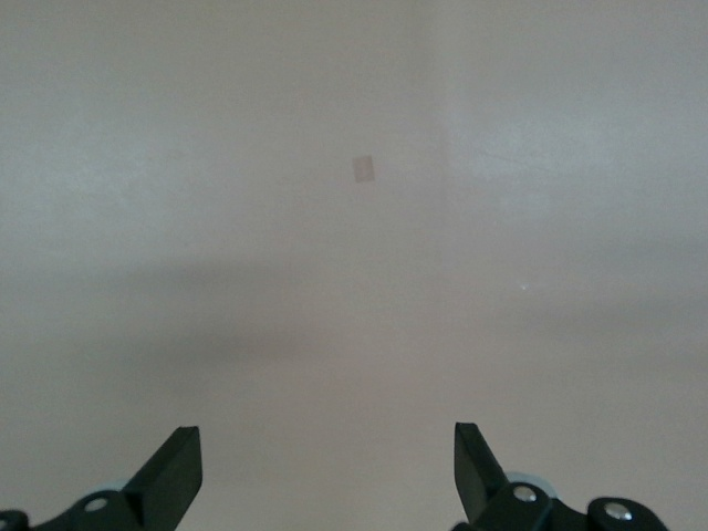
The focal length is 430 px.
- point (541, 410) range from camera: 56cm.
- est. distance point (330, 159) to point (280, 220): 9cm.
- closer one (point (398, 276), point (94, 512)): Point (94, 512).
